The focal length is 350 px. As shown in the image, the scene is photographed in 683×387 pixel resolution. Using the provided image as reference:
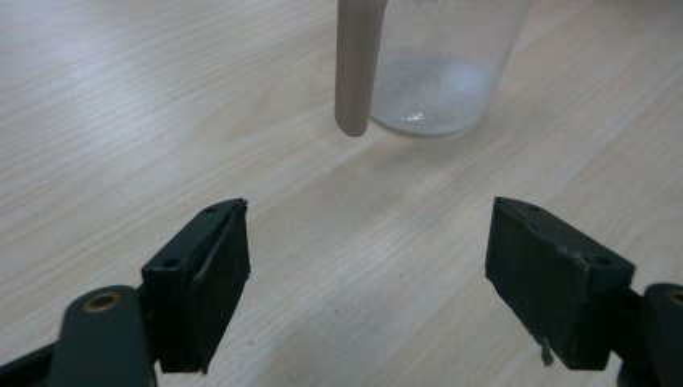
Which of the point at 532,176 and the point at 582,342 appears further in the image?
the point at 532,176

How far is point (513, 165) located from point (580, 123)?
56mm

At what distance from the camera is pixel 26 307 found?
13.3 cm

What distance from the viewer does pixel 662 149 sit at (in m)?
0.184

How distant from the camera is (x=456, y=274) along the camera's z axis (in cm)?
14.3

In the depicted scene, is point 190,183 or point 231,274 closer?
point 231,274

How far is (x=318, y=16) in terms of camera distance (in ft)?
0.856

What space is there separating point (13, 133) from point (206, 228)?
0.605 ft

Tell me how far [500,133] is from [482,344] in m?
0.114

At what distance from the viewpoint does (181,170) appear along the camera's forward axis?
0.174 meters

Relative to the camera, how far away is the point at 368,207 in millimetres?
163

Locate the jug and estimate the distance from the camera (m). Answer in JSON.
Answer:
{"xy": [438, 73], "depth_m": 0.161}

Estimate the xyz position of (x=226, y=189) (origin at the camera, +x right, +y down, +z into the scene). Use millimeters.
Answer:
(-55, -2, 168)

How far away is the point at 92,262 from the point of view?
145 millimetres

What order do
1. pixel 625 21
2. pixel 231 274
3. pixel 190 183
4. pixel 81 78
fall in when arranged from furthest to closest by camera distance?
pixel 625 21 → pixel 81 78 → pixel 190 183 → pixel 231 274

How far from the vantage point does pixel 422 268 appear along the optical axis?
0.145 metres

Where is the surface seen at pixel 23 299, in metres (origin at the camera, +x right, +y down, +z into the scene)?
(-0.124, 0.041, 0.135)

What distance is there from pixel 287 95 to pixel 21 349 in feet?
0.534
